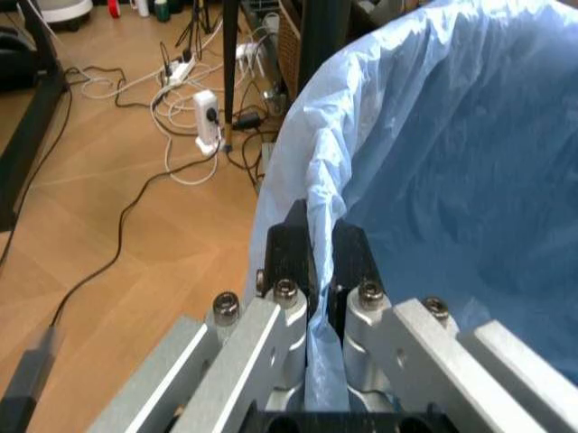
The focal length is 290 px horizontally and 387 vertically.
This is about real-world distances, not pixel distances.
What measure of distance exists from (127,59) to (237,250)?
1.238 metres

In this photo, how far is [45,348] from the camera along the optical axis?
0.648 metres

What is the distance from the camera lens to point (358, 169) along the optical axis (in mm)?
168

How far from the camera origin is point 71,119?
1216 mm

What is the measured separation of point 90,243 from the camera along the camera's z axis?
2.769ft

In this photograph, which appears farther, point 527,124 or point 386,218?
point 386,218

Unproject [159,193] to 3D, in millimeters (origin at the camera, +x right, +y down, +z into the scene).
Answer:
(-428, -62, 972)

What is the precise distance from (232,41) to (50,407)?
0.819 meters

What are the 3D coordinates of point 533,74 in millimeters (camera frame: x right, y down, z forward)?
(123, -54, 145)

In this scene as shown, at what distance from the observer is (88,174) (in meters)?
1.018

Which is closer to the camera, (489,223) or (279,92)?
(489,223)

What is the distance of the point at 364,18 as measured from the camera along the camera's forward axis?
1100 mm

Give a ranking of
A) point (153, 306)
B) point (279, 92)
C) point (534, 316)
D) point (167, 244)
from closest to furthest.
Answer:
point (534, 316)
point (153, 306)
point (167, 244)
point (279, 92)

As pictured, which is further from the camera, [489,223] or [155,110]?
[155,110]

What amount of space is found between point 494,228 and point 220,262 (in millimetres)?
714

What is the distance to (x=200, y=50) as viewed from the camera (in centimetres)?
164.7

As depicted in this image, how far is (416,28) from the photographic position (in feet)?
0.416

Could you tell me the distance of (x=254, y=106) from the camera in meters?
1.294

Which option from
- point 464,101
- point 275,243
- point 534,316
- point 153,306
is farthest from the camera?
point 153,306

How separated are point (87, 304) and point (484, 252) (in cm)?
84.9

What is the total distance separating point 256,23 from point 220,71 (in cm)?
30.5

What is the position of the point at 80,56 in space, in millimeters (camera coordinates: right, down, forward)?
(-1126, -661, 1574)

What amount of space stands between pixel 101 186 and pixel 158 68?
73.2 cm
